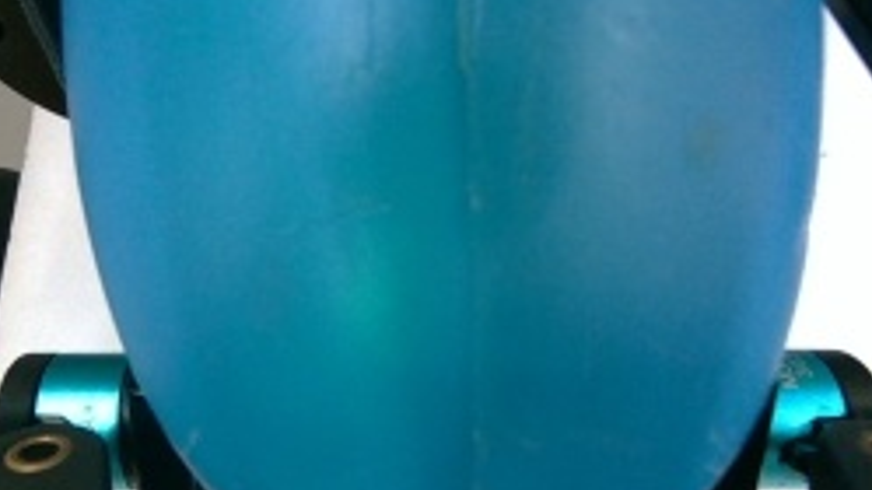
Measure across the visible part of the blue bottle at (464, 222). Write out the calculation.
Physical size ≈ 5.3 cm
Endpoints: (92, 222), (803, 222)
Size in the image = 803 − 92 = 711 px
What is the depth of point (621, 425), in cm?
5.7
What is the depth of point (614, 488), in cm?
5.9
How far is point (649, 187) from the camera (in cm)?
5.0
